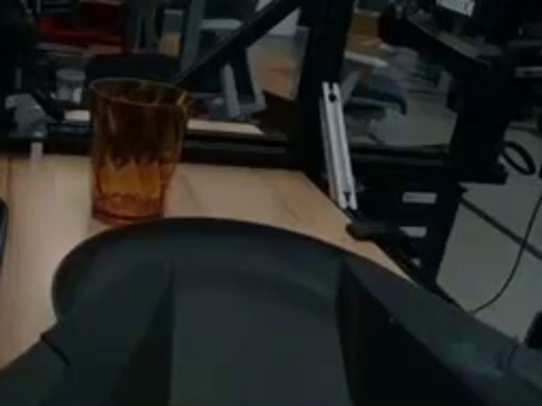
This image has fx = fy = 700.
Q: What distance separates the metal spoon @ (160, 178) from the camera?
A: Not in this picture.
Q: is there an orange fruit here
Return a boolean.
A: False
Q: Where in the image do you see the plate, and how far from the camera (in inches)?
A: (221, 296), 19.8 inches
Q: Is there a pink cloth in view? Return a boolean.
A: False
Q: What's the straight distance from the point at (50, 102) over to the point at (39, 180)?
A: About 6.1 inches.
